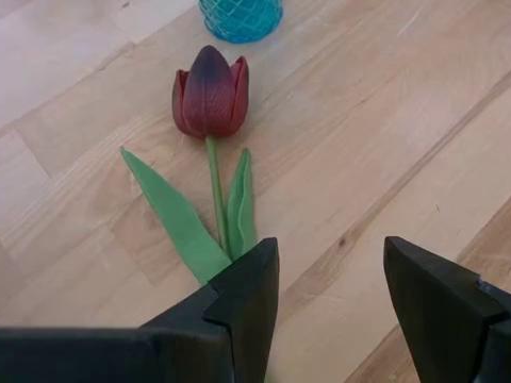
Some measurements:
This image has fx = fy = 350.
**What vertical jog, in the gripper's own frame, puts the fingertips in line with the dark red tulip in centimetres?**
4.6 centimetres up

**In the direction the fingers point, how far is the green stem ahead of the jaws in centimetres?**
~9.5 centimetres

**The green stem, relative to the gripper: left side or right side?**
Left

**Would the tool's pointing direction hit within 2.6 centimetres of the green leaf at pixel <205, 260>? Reply YES or NO.**
NO

**Looking at the image, is the dark red tulip situated on the gripper's left or right?**
Left

**To have my jaws aim straight at the green stem, which way in my camera view: up or down?**
Up

**how far till the fingertips are even with the dark red tulip
[centimetres]**
~8.5 centimetres

